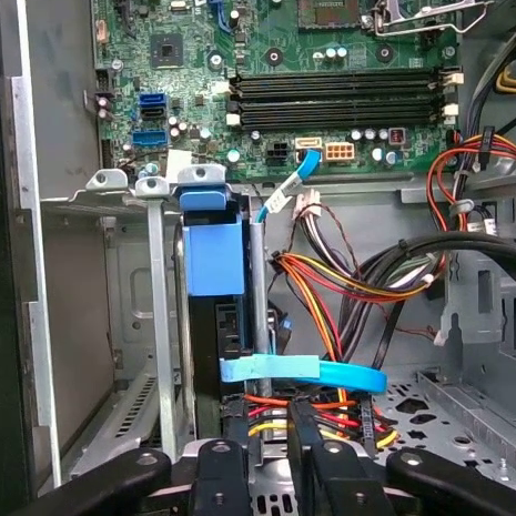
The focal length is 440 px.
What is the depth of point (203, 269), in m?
0.163
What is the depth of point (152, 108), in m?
0.291
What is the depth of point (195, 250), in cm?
16.3
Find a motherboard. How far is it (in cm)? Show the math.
Location: (240, 77)
Endpoints: (98, 82), (452, 82)
Apparent size = 452 − 98 = 354 px
Physical size ≈ 23.4 cm
Distance = focal length × physical size ÷ apparent size = 440 × 23.4 ÷ 354 = 29.1 cm
